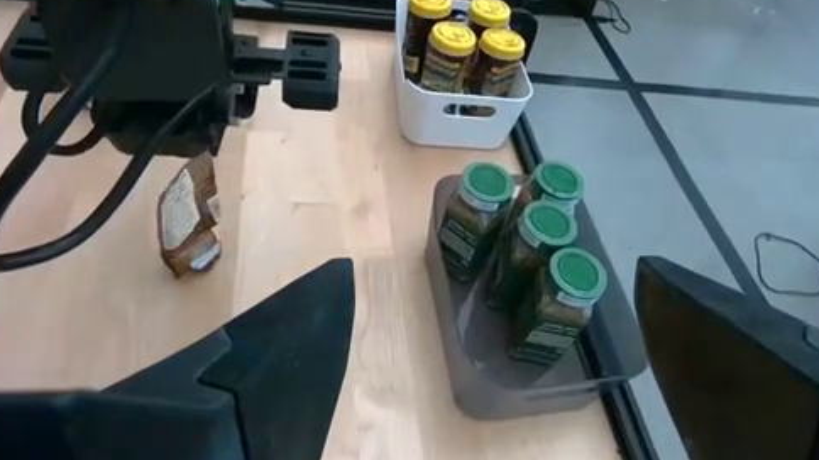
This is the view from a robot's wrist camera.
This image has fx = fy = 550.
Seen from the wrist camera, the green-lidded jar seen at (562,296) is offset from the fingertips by 78 mm to the right.
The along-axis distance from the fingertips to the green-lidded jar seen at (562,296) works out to 245 mm.
